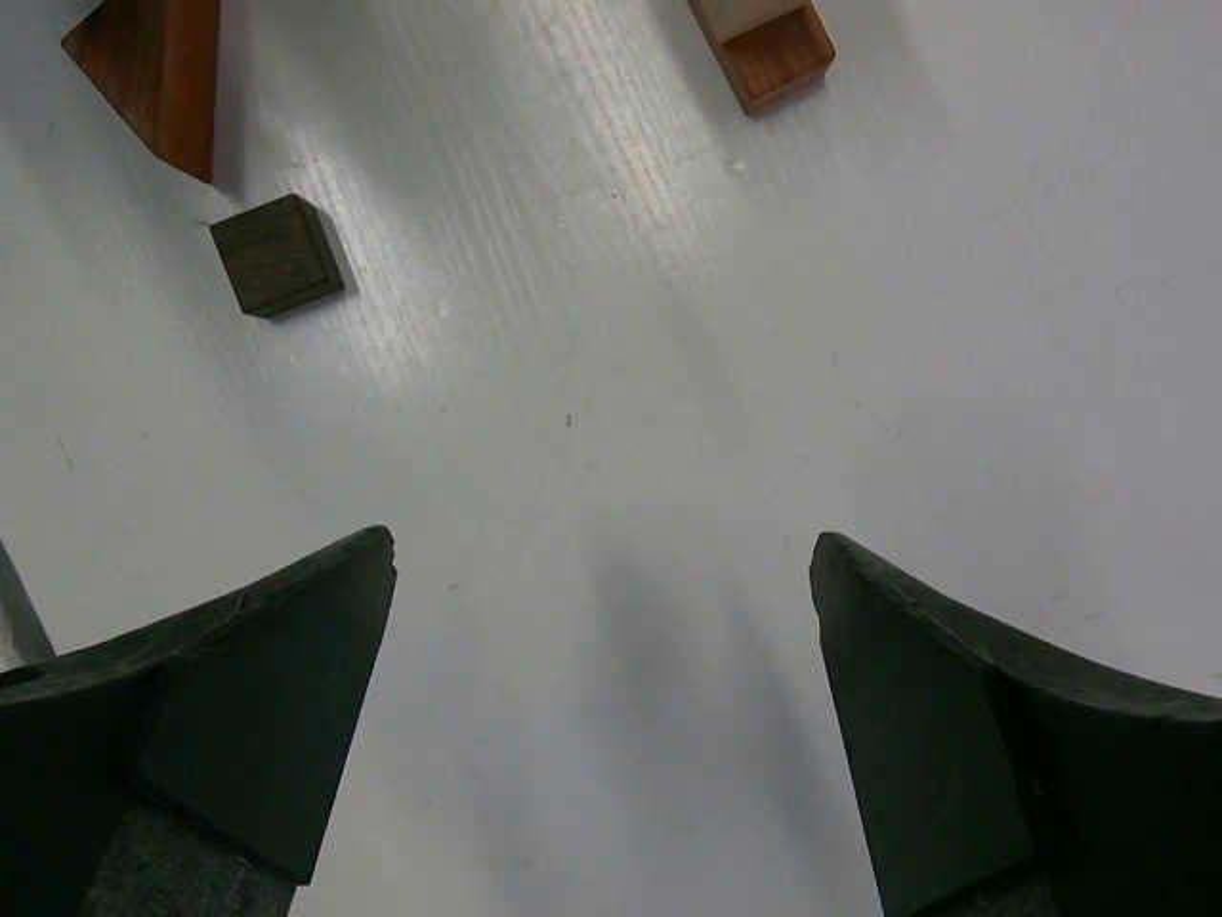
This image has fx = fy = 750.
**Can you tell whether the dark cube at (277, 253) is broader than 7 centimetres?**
no

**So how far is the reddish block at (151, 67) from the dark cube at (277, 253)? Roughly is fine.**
6 centimetres

